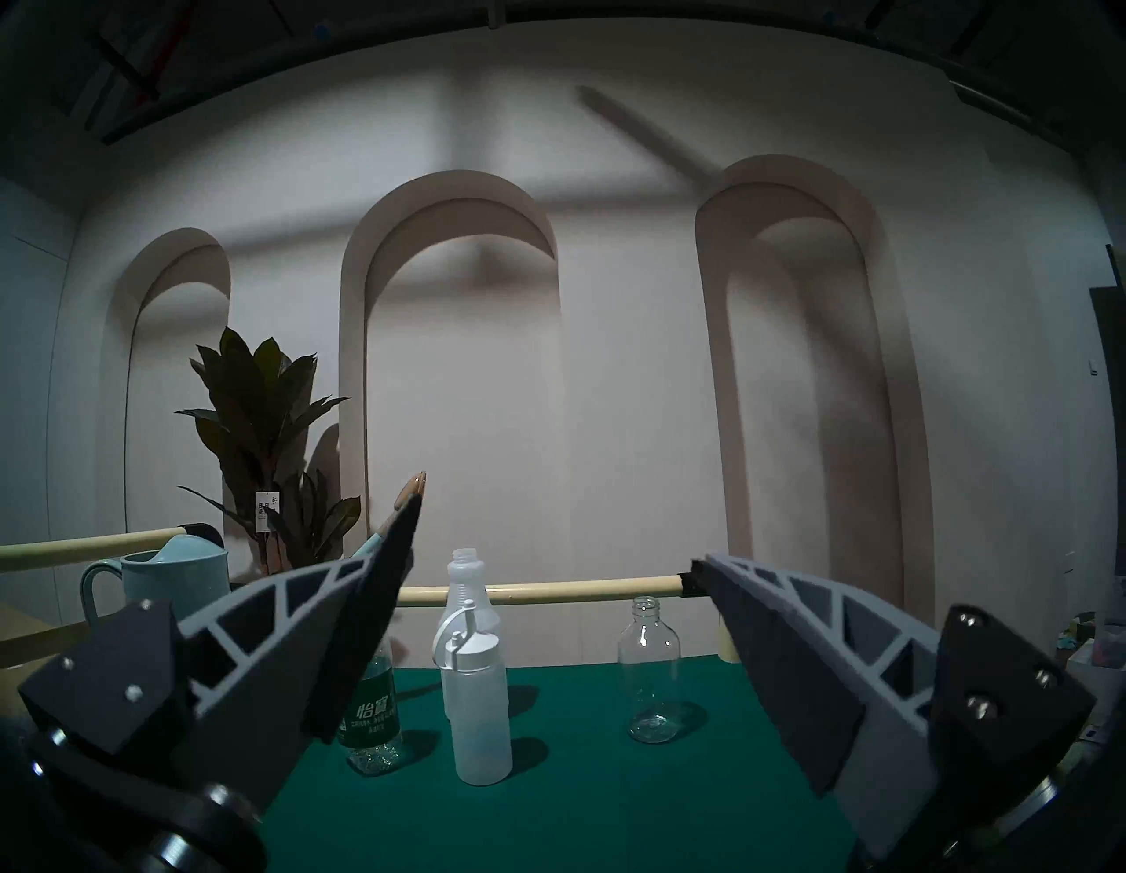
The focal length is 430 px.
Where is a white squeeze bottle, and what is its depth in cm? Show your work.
Position in the image: (467, 656)
Endpoints: (444, 698), (506, 686)
Apparent size = sqrt((506 - 444)^2 + (698 - 686)^2) = 63 px
Actual size ≈ 5.4 cm
Distance from the camera = focal length * actual size / apparent size = 430 * 5.4 / 63 = 36.9 cm
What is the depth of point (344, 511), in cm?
136.3
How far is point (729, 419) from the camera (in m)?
1.603
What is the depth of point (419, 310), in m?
1.685
